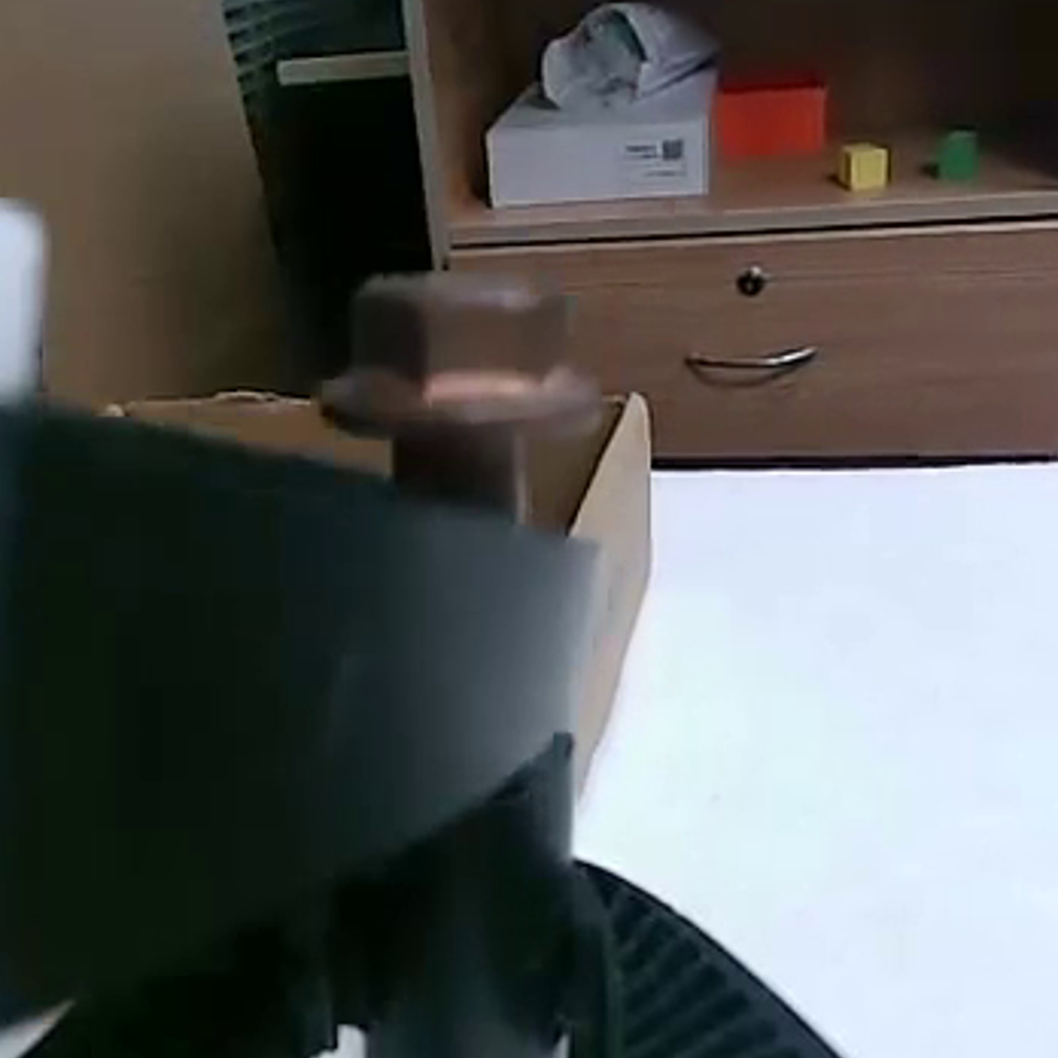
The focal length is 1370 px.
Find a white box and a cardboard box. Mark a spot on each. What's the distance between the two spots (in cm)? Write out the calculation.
White box: at (646, 150), depth ≈ 112.0 cm
Cardboard box: at (606, 503), depth ≈ 30.7 cm
Offset in the image plane ≈ 40.5 cm
Depth offset = 112.0 - 30.7 = 81.3 cm
Distance = √(offset in the image plane² + depth offset²) = √(40.5² + 81.3²) = 90.8 cm
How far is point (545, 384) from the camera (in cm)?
10.1
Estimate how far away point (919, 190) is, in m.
1.065
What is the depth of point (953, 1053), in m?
0.230
